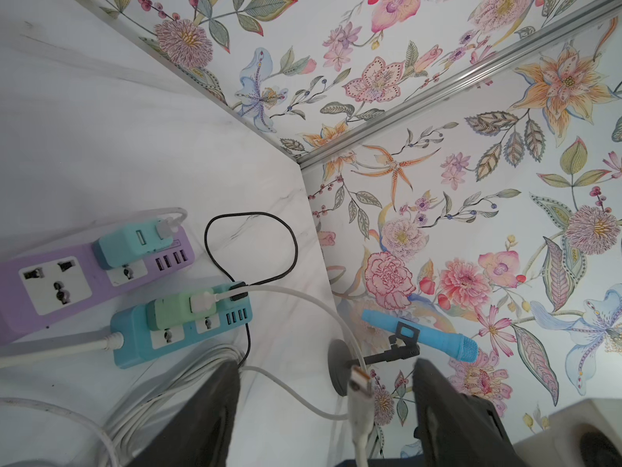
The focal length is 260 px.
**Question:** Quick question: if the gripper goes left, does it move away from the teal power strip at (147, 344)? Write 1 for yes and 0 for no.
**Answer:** 0

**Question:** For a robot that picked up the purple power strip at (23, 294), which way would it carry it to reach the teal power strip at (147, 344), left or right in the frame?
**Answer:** Right

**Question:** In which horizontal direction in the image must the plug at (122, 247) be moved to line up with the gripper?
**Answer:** Right

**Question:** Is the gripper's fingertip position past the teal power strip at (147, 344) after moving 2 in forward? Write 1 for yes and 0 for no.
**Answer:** 0

